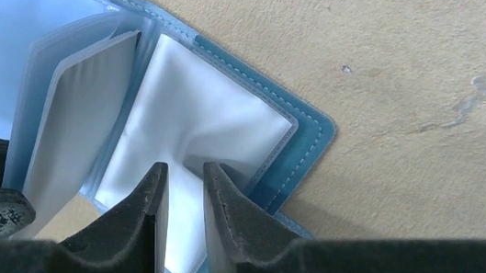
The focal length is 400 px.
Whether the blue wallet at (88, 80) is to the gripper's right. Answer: no
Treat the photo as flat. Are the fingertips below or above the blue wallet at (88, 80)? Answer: below
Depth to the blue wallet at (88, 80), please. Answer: 4.8 inches
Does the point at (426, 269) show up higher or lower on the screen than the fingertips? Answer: lower
